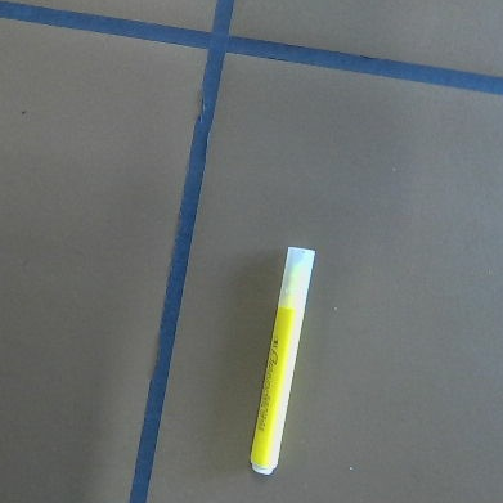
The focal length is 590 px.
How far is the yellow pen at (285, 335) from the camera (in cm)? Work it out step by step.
True span ≈ 13.2 cm
Endpoints: (261, 472), (302, 248)
Span in pixels = √((302 - 261)² + (472 - 248)²) = 228 px
Distance = focal length × true span / span in pixels = 590 × 13.2 / 228 = 34.2 cm
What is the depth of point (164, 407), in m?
0.36
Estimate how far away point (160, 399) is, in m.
0.36
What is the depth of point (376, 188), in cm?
35.3
